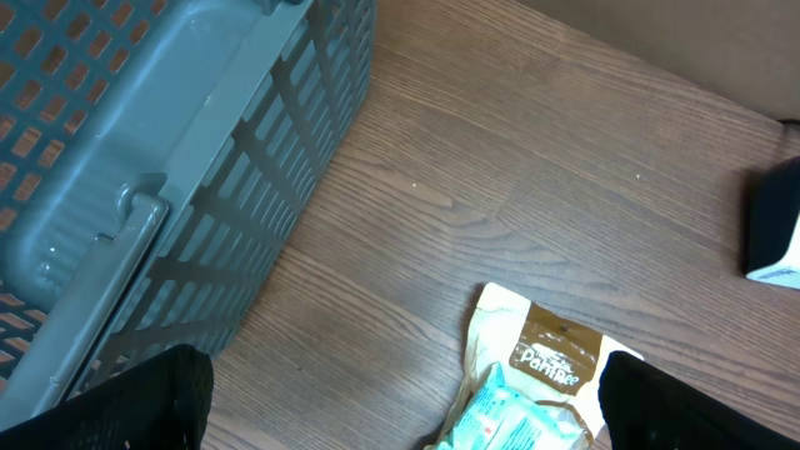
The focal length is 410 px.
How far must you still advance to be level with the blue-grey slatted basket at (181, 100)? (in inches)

14.3

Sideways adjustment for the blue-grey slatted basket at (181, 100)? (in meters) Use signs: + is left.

0.229

